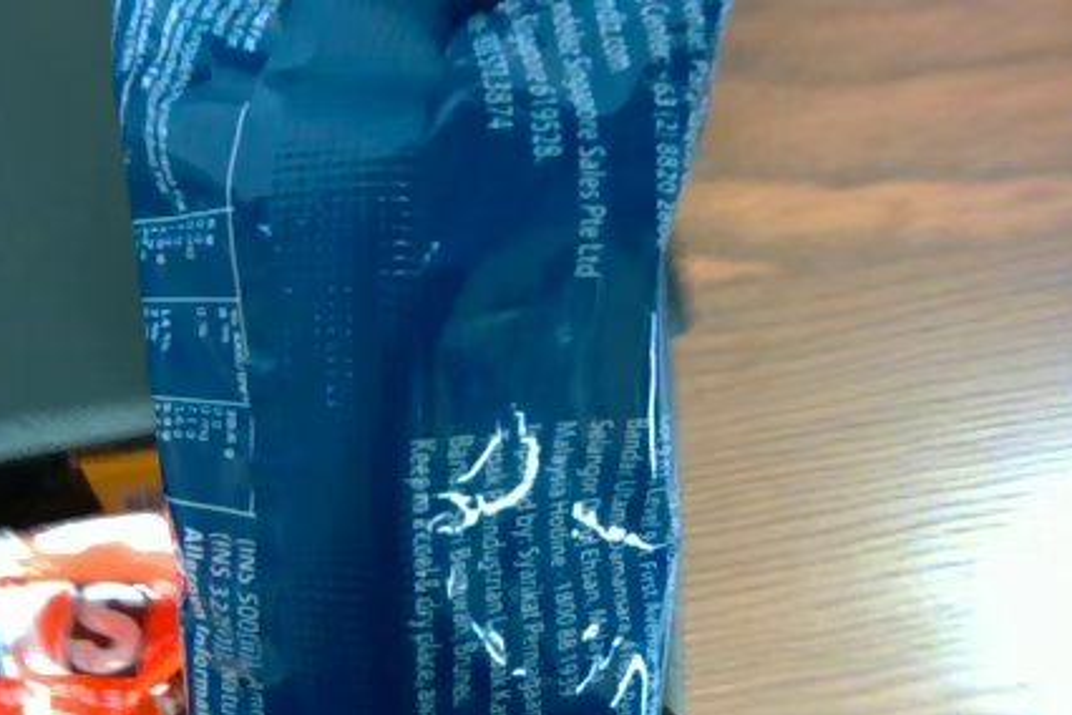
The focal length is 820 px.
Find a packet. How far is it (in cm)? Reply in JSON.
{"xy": [408, 159], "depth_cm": 5.7}
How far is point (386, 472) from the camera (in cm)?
6.0
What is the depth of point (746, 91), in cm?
20.8
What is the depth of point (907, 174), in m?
0.223
